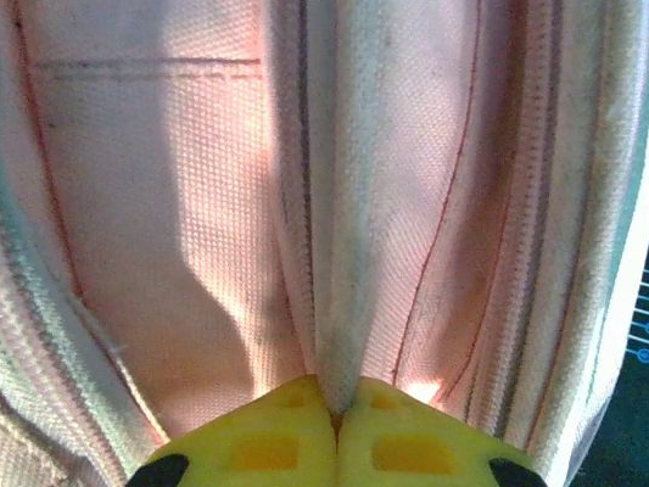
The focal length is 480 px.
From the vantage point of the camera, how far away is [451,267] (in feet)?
0.33

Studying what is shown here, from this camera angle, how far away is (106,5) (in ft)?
0.23

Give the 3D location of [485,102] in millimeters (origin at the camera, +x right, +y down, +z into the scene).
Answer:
(31, -27, 89)

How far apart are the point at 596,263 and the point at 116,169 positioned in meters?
0.09

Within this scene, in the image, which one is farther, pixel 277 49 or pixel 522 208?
pixel 522 208

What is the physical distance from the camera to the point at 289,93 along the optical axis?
73mm

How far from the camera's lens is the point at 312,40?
0.226ft

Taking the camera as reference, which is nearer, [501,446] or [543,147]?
[501,446]

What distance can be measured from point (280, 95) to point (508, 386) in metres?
0.08

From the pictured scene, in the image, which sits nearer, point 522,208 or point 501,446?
point 501,446

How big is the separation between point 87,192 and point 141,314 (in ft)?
0.08

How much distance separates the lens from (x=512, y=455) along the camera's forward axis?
0.207 feet

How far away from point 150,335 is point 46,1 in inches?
2.32

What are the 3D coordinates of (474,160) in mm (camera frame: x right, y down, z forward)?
(30, -17, 94)

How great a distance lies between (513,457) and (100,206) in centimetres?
7.5

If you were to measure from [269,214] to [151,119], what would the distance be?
0.081ft

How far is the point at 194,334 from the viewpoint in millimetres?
92

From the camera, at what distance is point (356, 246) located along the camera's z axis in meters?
0.08

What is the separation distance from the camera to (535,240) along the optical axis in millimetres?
91

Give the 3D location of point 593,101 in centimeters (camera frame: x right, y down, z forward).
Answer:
(4.7, -2.5, 8.0)

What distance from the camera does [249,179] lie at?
81 mm
